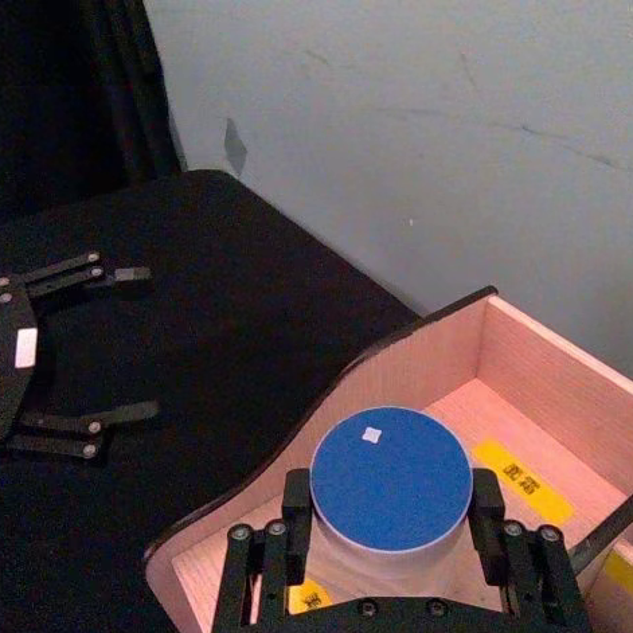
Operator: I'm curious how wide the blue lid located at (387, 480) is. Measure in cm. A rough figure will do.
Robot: 5 centimeters
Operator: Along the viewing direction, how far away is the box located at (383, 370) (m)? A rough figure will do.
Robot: 0.23 meters
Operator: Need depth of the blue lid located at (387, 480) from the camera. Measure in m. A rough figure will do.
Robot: 0.15 meters
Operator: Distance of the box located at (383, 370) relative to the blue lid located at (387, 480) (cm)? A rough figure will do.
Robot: 9 centimeters
